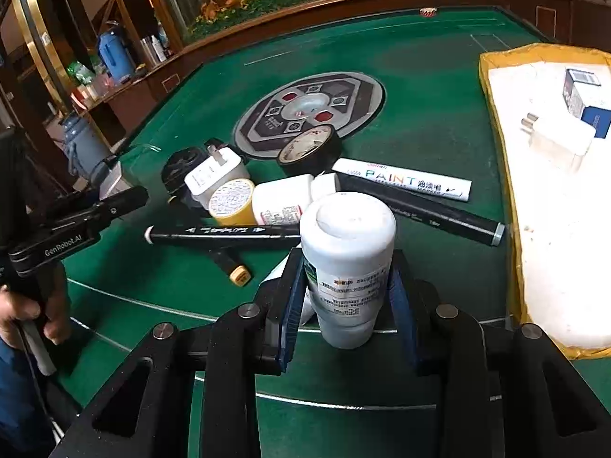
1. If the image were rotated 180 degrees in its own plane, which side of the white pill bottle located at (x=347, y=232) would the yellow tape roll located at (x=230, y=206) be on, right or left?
right
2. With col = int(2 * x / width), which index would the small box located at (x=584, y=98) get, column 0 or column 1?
column 1
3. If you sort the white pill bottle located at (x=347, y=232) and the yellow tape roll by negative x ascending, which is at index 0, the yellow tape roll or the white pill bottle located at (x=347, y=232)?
the white pill bottle
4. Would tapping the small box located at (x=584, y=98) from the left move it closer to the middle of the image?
no
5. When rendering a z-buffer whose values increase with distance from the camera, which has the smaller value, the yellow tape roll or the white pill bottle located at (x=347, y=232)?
the white pill bottle
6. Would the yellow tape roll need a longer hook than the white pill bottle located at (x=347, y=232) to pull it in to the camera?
yes
